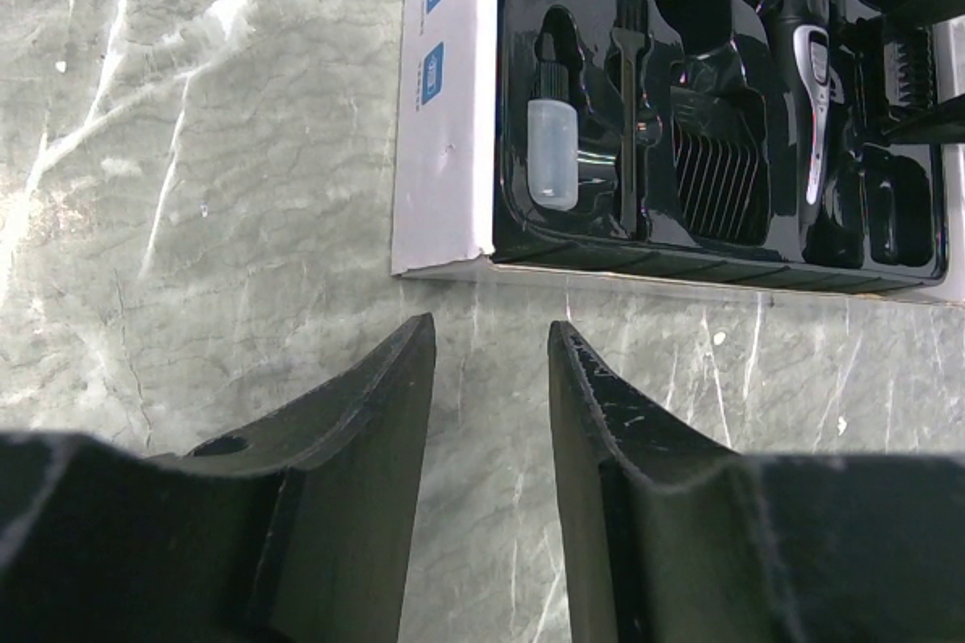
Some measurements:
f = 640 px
Query: Is the white box at <447, 83> over to the right of my hand? True or false?
Result: false
Query: Quick check: is the small translucent bottle left or right of the hand in the frame?
Result: right
